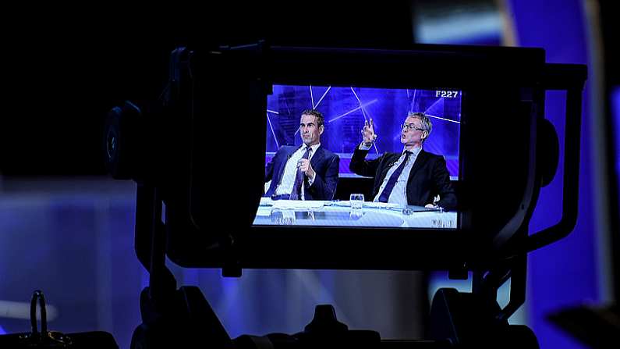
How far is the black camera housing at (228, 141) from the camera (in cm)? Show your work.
Edge pixels: (107, 159), (579, 159)
Actual span ≈ 32.3 cm
Span in pixels = 579 − 107 = 472 px
Focal length ≈ 3460 px
Depth = focal length × actual span ÷ span in pixels = 3460 × 32.3 ÷ 472 = 236.8 cm
